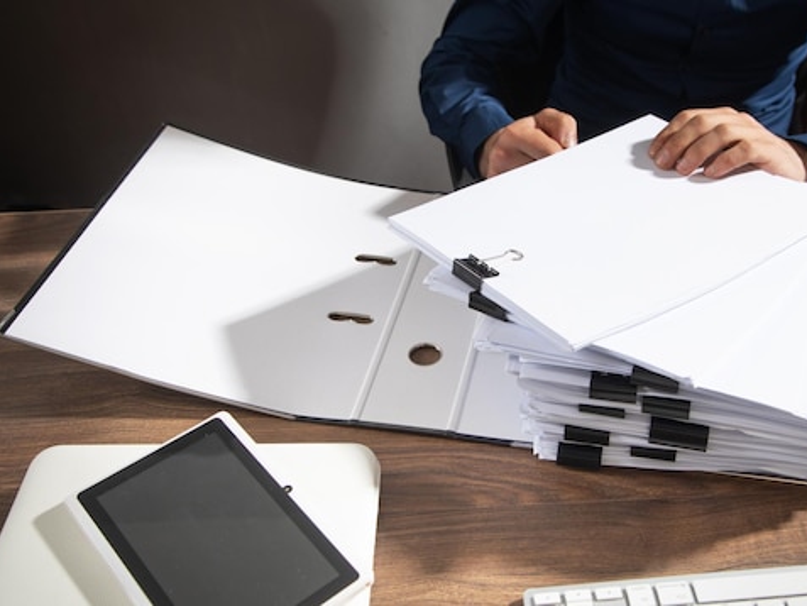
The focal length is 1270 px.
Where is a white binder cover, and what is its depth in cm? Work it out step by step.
Position in the image: (266, 295)
Opposite edges: (73, 244), (510, 376)
Apparent size = sqrt((510 - 73)^2 + (376 - 244)^2) = 457 px
Real size: about 35.4 cm
Distance = focal length * real size / apparent size = 1270 * 35.4 / 457 = 98.4 cm
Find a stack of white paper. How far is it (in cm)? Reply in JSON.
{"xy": [660, 310], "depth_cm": 84.4}
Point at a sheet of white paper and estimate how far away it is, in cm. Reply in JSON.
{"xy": [613, 232], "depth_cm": 91.0}
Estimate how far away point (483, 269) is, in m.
0.864
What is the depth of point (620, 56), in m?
1.344
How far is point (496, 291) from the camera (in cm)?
84.7
